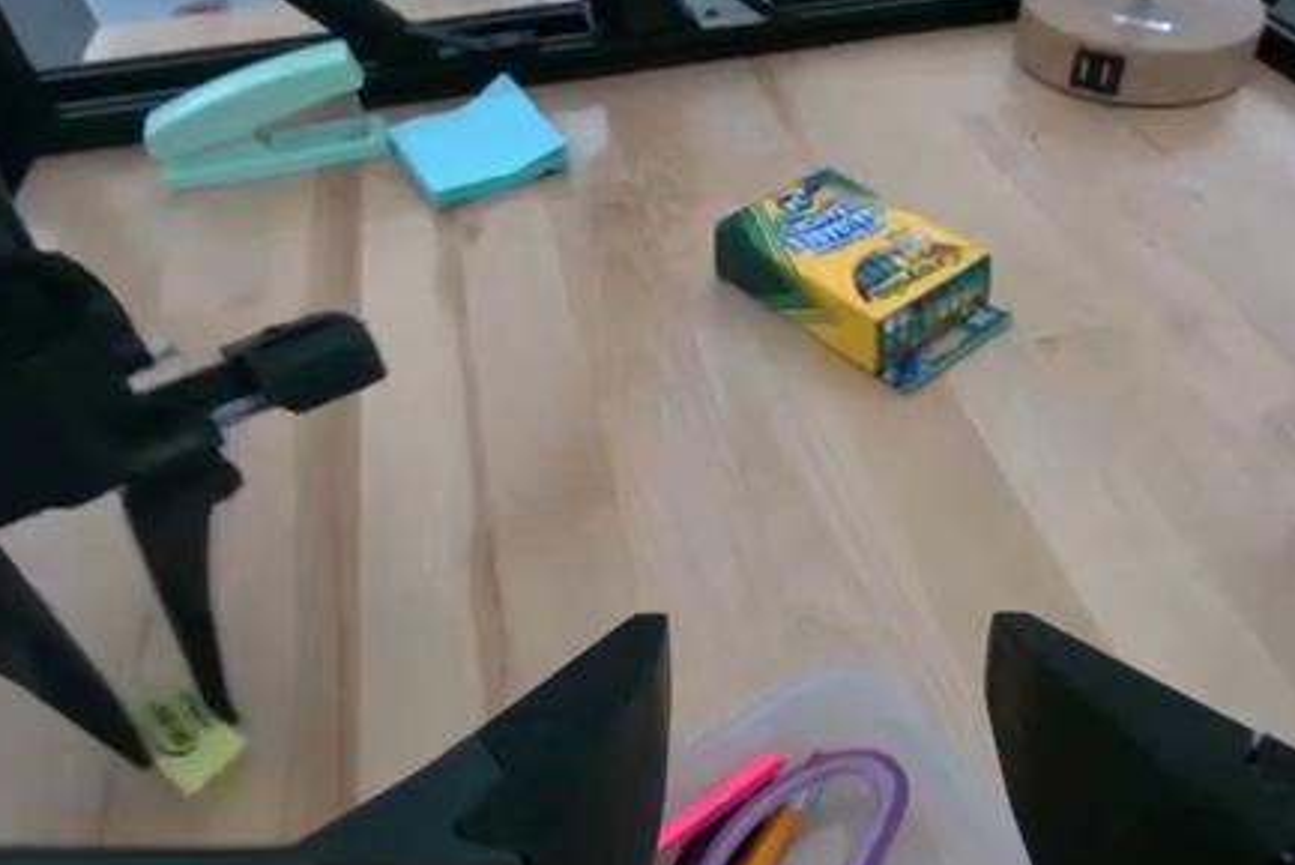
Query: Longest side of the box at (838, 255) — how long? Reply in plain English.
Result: I make the box at (838, 255) about 4.6 inches.
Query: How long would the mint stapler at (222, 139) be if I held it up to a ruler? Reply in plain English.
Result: 3.8 inches end to end.
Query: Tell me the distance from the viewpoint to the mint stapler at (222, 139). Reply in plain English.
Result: Its depth is about 19.8 inches.
